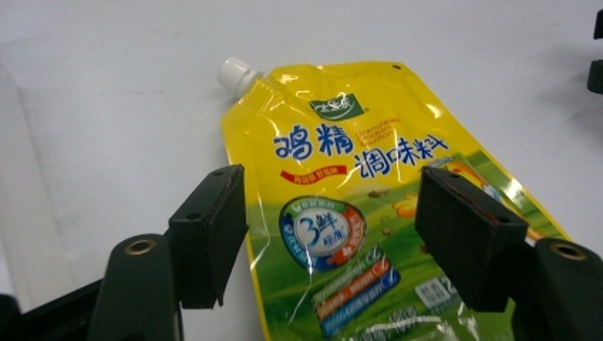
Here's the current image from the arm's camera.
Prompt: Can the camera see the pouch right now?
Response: Yes.

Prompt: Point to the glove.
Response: Not in this picture.

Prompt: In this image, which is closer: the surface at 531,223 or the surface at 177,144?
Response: The surface at 531,223.

